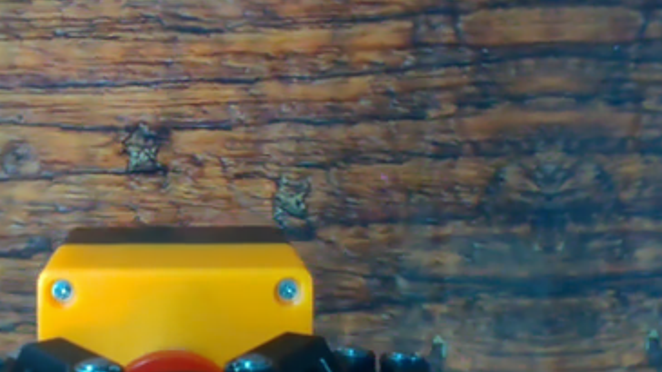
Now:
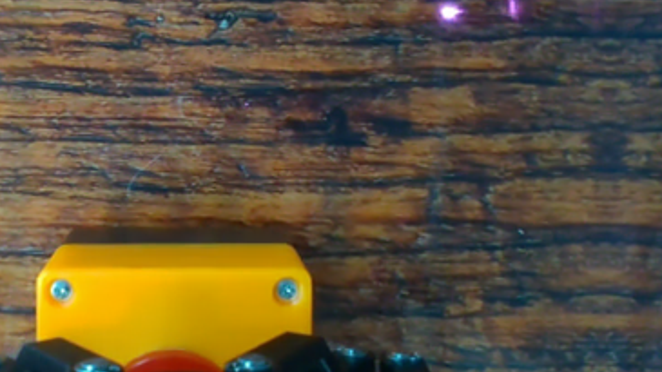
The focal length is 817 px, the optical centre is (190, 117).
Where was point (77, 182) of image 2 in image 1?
[138, 27]
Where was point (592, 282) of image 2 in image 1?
[541, 88]
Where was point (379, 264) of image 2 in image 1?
[376, 83]
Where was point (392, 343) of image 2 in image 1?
[387, 142]
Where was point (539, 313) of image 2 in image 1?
[501, 113]
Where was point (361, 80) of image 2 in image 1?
out of view
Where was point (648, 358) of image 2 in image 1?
[586, 145]
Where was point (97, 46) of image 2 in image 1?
out of view
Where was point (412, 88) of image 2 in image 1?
out of view
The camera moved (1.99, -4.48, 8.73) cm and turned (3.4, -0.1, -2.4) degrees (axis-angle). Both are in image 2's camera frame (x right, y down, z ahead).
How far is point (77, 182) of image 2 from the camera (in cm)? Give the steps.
Match in image 1: (138, 27)
Lens distortion: small
With the camera's turn undone = (138, 27) rotated by (-3.4, 0.1, 2.4) degrees = (142, 74)
Parallax in y = 74 − 182 = -108 px
Pixels from centre = 74 − 117 = -43 px
Depth = (focal length × move down − pixels from centre × move ahead) ÷ parallax = (817 × (-4.48) − (-43) × 8.73) ÷ (-108) = (-3660.16 − (-375.39)) ÷ (-108) = -3284.77 ÷ (-108) = 30.4 cm
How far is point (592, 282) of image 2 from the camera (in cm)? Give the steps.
Match in image 1: (541, 88)
Lens distortion: small
With the camera's turn undone = (541, 88) rotated by (-3.4, 0.1, 2.4) degrees = (543, 151)
Parallax in y = 151 − 282 = -131 px
Pixels from centre = 151 − 117 = 34 px
Depth = (focal length × move down − pixels from centre × move ahead) ÷ parallax = (817 × (-4.48) − 34 × 8.73) ÷ (-131) = (-3660.16 − 296.82) ÷ (-131) = -3956.98 ÷ (-131) = 30.2 cm
